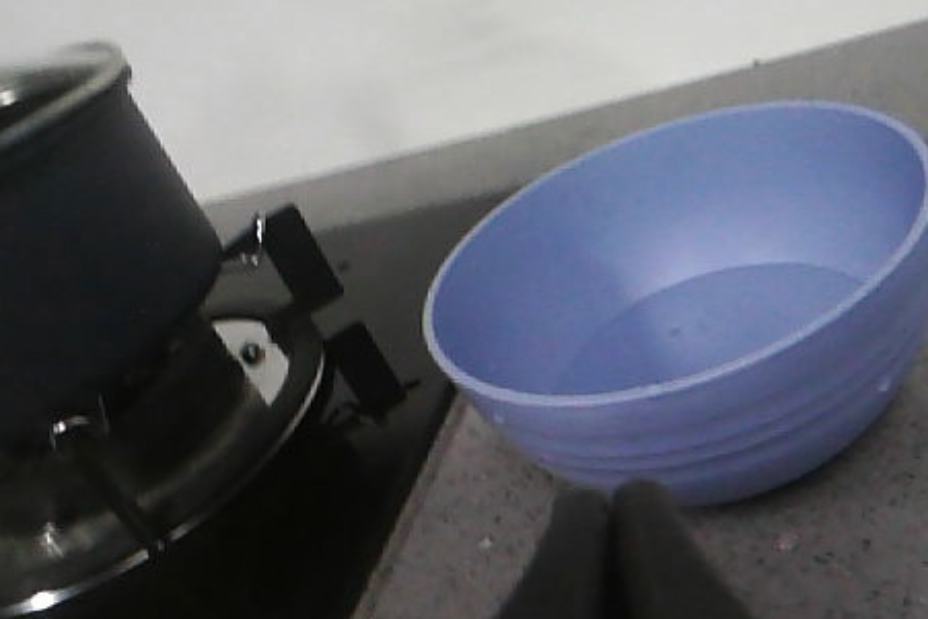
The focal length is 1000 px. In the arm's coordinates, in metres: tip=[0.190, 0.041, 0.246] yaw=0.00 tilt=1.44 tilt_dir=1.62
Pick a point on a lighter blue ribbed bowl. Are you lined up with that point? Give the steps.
Lighter blue ribbed bowl: at (692, 313)
Spot straight below the gripper: below the picture
Error right in the picture: about -0.005 m
Error up in the picture: about 0.214 m
Picture right, in the arm's axes = (cos(yaw), sin(yaw)) = (cos(0.00), sin(0.00)) = (1.000, 0.000)
Picture up, in the arm's axes = (-sin(yaw), cos(yaw)) = (0.000, 1.000)
Move = error right * picture right + error up * picture up = -0.005 * (1.000, 0.000) + 0.214 * (0.000, 1.000) = (-0.005, 0.214) m
Target = tip + move = (0.190, 0.041) + (-0.005, 0.214) = (0.185, 0.255) m
Length of the move = sqrt((-0.005)^2 + 0.214^2) = 0.214 m
Lined up (within 0.02 m)? 0.214 >= 0.02, so no
